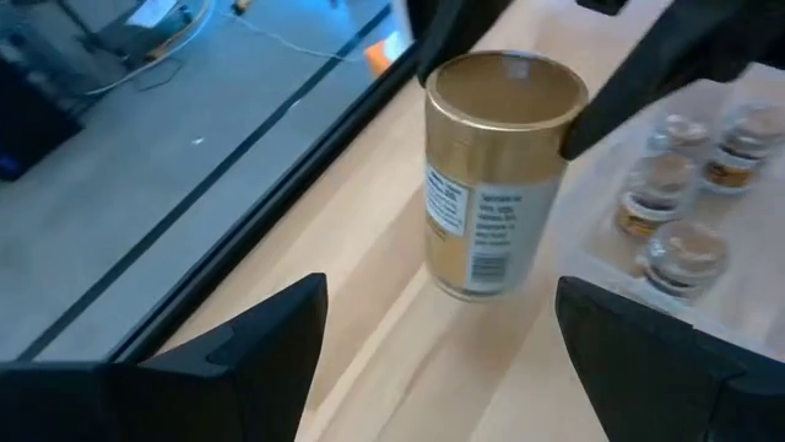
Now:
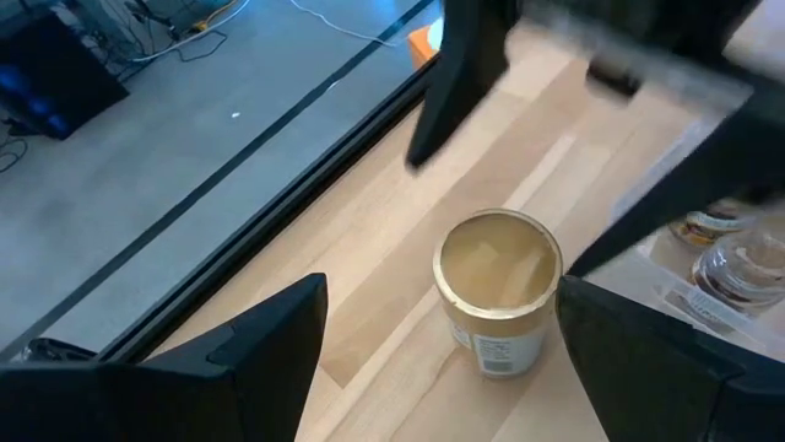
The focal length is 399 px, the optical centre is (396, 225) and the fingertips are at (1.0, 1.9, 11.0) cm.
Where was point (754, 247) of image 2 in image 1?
[685, 235]
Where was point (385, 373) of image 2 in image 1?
[357, 392]
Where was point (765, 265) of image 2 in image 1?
[696, 252]
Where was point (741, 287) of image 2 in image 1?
[678, 274]
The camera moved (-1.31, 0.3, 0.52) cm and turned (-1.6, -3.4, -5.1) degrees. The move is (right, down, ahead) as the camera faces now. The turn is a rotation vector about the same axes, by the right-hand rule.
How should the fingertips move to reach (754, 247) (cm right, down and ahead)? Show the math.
Same point in image 1: (685, 235)
Lens distortion: small
Corrected for the turn = (685, 235) rotated by (1.6, 3.4, 5.1) degrees = (721, 252)
Shift in x = 721 - 754 = -33 px
Pixels from centre = 721 - 396 = 325 px
Depth = (focal length * move right - pixels from centre * move ahead) / shift = (399 * (-1.31) - 325 * 0.52) / (-33) = (-522.69 - 169) / (-33) = -691.69 / (-33) = 21.0 cm
Right of the camera ~ 19.2 cm
Down from the camera ~ 1.2 cm
From the fingertips = (right, down, depth) - fingertips = (19.2, 1.2, 21.0) - (1.0, 1.9, 11.0) = (18.2, -0.7, 10.0) cm
Between the fingers? no
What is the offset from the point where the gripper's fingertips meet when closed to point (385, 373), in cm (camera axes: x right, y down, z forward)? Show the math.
Same point in image 1: (357, 392)
Lens distortion: small
Corrected for the turn = (357, 392) rotated by (1.6, 3.4, 5.1) degrees = (367, 375)
Shift in x = 367 - 385 = -18 px
Pixels from centre = 367 - 396 = -29 px
Depth = (focal length * move right - pixels from centre * move ahead) / shift = (399 * (-1.31) - (-29) * 0.52) / (-18) = (-522.69 - (-15.08)) / (-18) = -507.61 / (-18) = 28.2 cm
Right of the camera ~ -0.7 cm
Down from the camera ~ 10.6 cm
From the fingertips = (right, down, depth) - fingertips = (-0.7, 10.6, 28.2) - (1.0, 1.9, 11.0) = (-1.7, 8.7, 17.2) cm
Between the fingers? no
